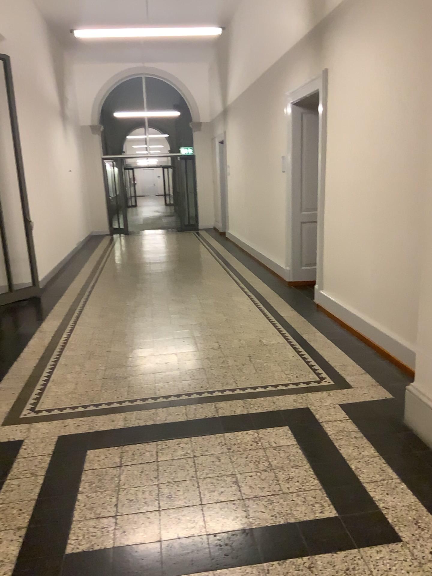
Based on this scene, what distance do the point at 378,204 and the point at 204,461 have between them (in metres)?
2.42

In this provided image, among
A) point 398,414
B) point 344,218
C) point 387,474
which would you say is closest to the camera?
point 387,474

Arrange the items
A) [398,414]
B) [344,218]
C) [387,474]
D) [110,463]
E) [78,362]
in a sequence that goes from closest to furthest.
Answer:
[387,474] → [110,463] → [398,414] → [78,362] → [344,218]

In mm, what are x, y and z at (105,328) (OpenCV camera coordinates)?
(-1106, 474, 4840)

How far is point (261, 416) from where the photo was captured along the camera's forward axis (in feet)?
10.0

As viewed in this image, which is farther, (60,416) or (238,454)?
(60,416)

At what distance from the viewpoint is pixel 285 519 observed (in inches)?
84.0

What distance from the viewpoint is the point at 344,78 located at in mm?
4355

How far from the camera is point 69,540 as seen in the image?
81.6 inches

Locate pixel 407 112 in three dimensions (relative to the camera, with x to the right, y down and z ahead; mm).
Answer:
(1336, -1176, 3324)

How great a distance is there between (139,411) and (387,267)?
2.17 metres

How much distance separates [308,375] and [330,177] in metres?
2.10

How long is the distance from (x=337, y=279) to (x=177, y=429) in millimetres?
2476

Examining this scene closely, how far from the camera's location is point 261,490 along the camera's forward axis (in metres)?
2.33

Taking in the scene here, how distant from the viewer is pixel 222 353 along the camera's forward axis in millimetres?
4082

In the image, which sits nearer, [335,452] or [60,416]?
[335,452]

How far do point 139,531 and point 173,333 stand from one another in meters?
2.58

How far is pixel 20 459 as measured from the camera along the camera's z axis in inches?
106

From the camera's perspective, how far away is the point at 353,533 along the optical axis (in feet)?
6.68

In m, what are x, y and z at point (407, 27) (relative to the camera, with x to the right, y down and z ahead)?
(1.31, -1.74, 3.26)

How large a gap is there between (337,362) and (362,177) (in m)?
1.59

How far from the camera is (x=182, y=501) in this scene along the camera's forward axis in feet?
7.48
